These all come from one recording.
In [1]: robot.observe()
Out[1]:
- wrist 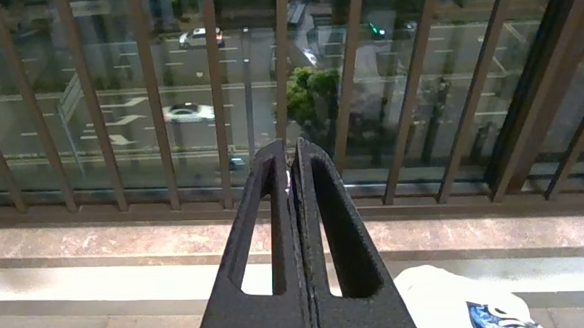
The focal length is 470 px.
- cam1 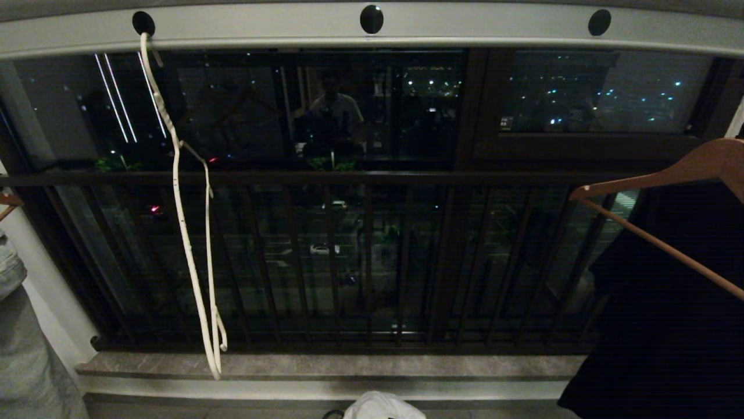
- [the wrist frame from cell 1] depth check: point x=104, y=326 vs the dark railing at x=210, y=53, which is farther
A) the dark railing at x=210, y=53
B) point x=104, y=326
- B)
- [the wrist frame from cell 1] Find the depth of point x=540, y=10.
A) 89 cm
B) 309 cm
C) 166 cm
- A)
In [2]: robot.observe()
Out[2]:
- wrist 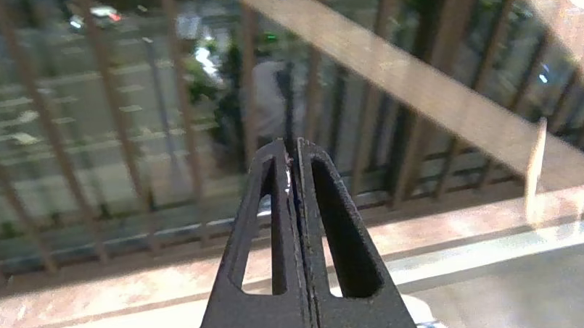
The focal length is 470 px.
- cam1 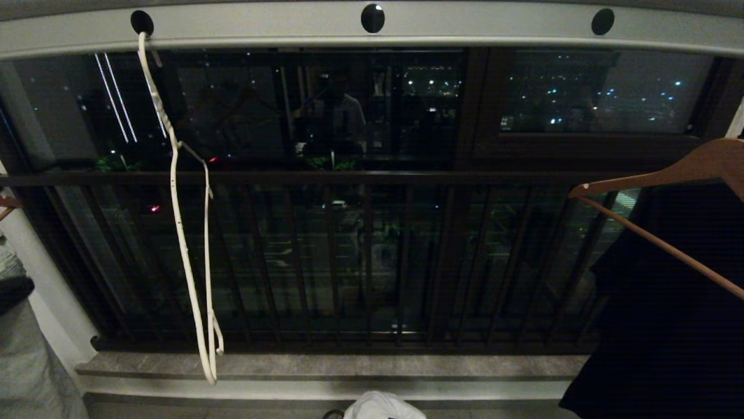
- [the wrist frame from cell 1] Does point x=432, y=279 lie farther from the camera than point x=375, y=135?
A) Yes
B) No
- B)
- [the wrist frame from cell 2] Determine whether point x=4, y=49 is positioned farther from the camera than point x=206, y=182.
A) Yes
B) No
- B)
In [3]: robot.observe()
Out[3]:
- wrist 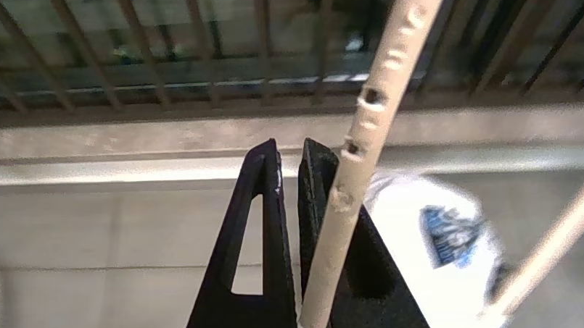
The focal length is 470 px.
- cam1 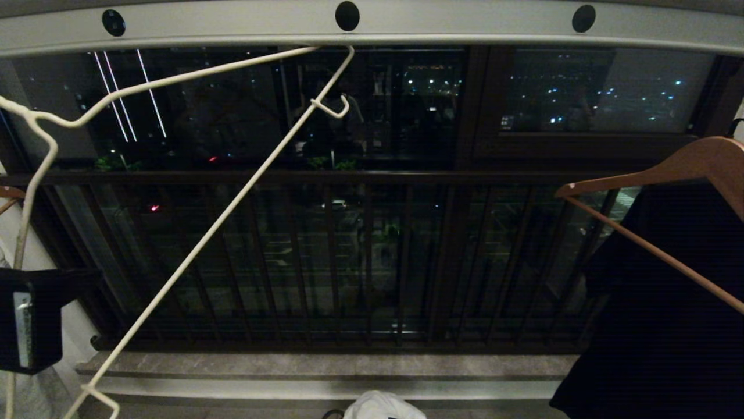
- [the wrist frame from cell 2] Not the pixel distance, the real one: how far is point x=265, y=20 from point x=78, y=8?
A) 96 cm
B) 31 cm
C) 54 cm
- B)
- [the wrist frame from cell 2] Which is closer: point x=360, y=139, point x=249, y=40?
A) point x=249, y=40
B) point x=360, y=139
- A)
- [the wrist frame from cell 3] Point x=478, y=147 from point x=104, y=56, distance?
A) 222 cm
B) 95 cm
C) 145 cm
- B)
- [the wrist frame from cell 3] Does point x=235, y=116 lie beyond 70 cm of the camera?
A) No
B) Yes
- B)
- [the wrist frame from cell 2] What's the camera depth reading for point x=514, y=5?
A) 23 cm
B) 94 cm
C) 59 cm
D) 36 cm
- B)
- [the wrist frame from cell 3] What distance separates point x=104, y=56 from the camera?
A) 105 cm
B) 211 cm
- A)
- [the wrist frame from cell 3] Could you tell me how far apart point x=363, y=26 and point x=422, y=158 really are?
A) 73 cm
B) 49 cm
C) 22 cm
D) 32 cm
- B)
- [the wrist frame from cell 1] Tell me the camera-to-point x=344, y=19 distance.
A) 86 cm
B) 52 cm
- A)
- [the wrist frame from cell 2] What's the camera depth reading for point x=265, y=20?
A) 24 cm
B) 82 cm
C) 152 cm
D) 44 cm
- B)
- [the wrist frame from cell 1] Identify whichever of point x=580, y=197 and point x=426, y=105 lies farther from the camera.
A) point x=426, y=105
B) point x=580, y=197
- B)
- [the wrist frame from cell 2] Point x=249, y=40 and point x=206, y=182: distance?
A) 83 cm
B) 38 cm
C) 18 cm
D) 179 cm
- B)
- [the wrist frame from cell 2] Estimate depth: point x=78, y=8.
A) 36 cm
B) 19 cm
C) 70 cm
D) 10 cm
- C)
